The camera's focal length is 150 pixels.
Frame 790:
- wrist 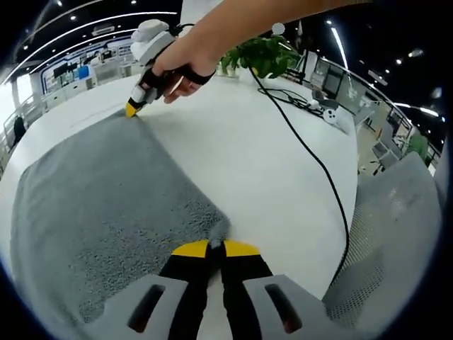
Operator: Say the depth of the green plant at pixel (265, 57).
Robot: Approximately 19.1 in
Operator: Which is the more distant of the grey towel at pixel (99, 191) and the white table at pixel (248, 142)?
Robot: The white table
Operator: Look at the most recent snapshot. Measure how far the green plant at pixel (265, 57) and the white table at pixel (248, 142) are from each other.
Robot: Approximately 20.7 in
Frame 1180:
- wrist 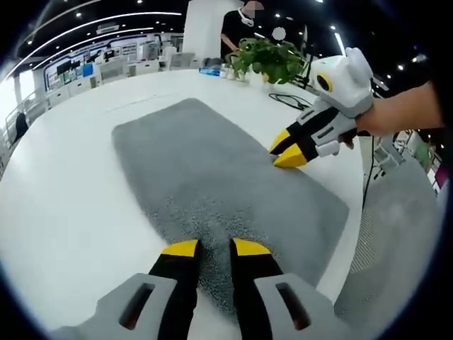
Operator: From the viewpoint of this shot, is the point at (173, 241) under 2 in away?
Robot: No
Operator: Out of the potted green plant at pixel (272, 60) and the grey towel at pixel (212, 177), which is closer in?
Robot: The grey towel
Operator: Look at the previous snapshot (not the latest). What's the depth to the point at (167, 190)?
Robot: Approximately 5.8 in
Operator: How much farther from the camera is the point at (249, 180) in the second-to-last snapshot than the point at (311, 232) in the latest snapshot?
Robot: 2.1 in
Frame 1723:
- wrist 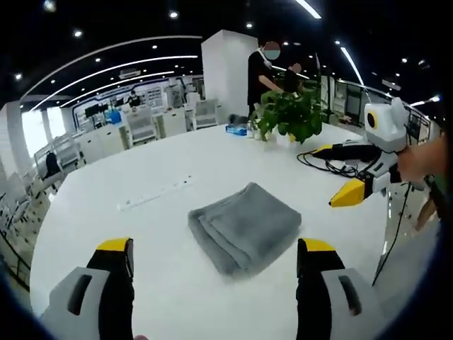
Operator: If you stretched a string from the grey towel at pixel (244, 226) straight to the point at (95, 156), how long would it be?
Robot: Approximately 106.0 in
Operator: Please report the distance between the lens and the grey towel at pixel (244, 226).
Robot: Approximately 11.0 in
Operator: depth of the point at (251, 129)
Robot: Approximately 32.8 in
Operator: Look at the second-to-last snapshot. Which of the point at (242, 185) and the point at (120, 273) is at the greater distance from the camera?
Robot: The point at (242, 185)
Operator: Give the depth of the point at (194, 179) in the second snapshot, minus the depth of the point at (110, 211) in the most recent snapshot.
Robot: -7.7 in
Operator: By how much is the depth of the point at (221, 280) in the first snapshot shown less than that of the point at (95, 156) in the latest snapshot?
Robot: 69.0 in
